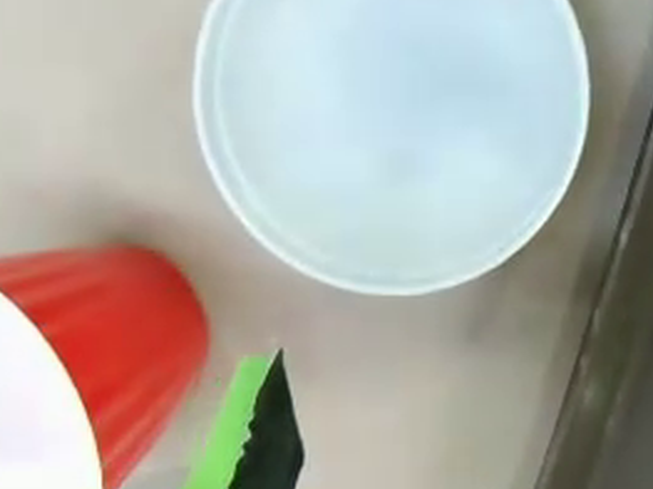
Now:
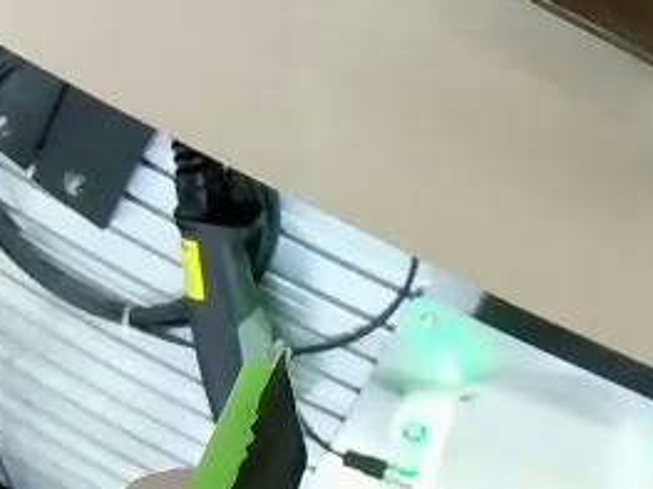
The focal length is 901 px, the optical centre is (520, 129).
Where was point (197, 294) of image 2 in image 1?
out of view
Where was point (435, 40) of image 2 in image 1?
out of view
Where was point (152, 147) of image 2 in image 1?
out of view
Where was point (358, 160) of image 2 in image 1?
out of view
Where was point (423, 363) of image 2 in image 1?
out of view
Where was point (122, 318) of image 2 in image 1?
out of view
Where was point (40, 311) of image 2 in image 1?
out of view
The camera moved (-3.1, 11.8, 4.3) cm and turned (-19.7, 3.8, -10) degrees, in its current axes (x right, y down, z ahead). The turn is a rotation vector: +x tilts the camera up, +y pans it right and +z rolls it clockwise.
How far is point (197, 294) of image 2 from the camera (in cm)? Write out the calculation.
In image 1: out of view, so can't triangulate
Depth by eye ≈ 50.1 cm
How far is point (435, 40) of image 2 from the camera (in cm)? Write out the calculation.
In image 1: out of view, so can't triangulate
Depth by eye ≈ 31.5 cm
